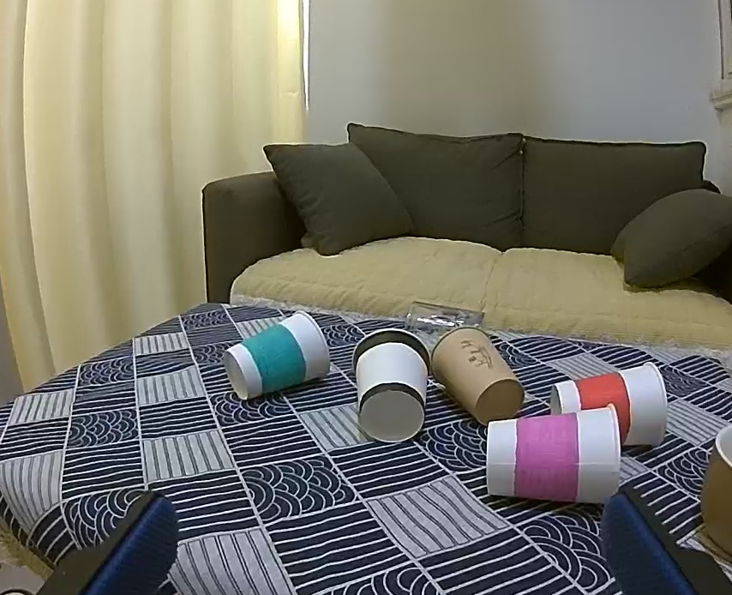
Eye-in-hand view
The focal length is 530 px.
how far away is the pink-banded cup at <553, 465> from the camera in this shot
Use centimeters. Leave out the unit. 32.3
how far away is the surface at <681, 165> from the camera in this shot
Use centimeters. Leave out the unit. 124.0
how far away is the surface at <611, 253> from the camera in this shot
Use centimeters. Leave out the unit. 130.4
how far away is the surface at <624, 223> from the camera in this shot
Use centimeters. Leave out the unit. 131.8
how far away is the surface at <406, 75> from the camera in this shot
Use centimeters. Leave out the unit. 165.5
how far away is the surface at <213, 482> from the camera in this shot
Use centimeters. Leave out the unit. 37.6
